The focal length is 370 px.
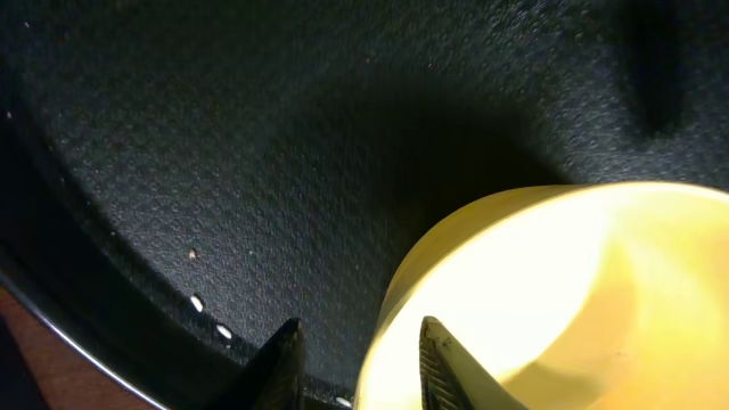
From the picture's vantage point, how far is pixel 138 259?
0.124 meters

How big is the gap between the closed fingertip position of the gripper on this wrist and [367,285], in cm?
3.5

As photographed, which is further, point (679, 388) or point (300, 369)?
point (679, 388)

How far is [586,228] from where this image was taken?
0.379 feet

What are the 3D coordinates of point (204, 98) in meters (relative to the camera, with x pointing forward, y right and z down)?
(0.112, -0.049, -0.033)

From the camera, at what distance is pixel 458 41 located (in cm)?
11.1

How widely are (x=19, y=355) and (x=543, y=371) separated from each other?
7.50 inches

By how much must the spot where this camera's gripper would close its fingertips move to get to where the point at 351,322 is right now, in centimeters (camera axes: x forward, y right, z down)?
(3.8, -0.4, 0.9)

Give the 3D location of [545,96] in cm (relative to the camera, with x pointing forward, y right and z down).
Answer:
(11.6, 5.7, -3.5)

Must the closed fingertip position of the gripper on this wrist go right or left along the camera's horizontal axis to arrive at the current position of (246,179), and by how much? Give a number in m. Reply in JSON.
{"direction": "left", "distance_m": 0.037}

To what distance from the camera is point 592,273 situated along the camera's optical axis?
0.120 m

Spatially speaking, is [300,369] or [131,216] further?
[131,216]

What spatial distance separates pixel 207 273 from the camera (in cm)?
12.6

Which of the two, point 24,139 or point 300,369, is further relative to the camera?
point 24,139

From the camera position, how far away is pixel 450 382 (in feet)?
0.211

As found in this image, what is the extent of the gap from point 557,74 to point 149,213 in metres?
0.137

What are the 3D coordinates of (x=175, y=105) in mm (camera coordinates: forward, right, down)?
(112, -58, -31)

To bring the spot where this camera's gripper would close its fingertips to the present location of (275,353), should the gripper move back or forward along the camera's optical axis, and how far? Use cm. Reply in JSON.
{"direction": "back", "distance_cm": 2.2}

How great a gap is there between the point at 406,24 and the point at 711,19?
93 millimetres

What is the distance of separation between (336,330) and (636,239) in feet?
0.335

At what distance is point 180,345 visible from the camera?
128 mm

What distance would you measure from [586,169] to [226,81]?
11.9 centimetres

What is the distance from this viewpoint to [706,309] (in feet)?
0.362

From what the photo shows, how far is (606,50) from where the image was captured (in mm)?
113

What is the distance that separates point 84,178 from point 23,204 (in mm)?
17
